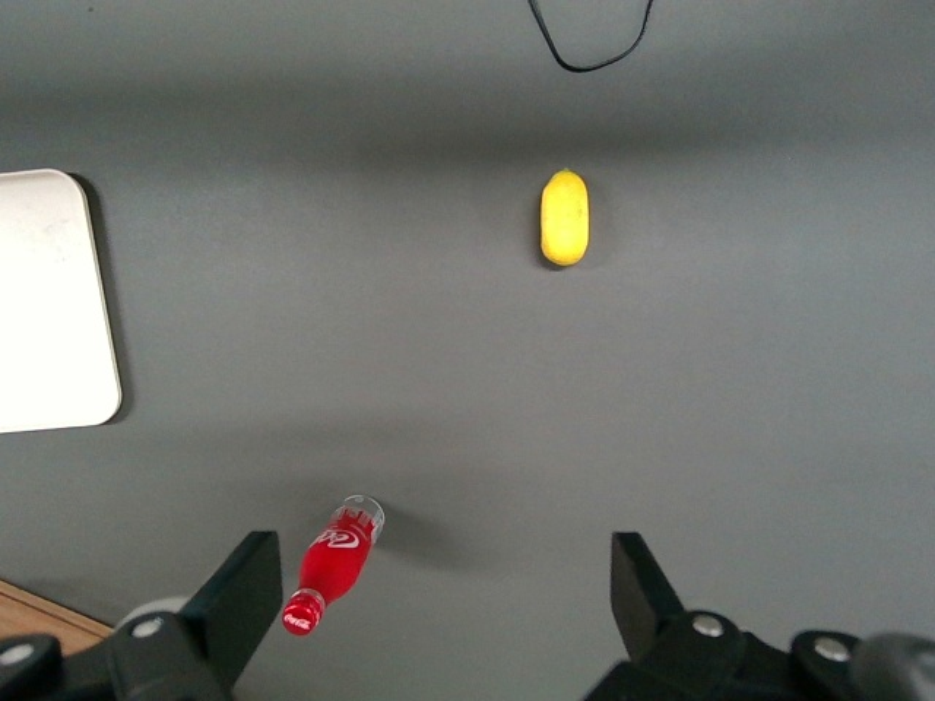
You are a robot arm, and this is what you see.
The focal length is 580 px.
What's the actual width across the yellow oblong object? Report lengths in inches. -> 1.5
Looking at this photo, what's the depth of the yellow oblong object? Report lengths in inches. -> 19.9
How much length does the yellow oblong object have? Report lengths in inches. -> 3.3
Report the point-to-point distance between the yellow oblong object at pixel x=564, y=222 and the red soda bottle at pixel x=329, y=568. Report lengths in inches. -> 13.9
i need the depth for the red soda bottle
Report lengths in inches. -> 18.9
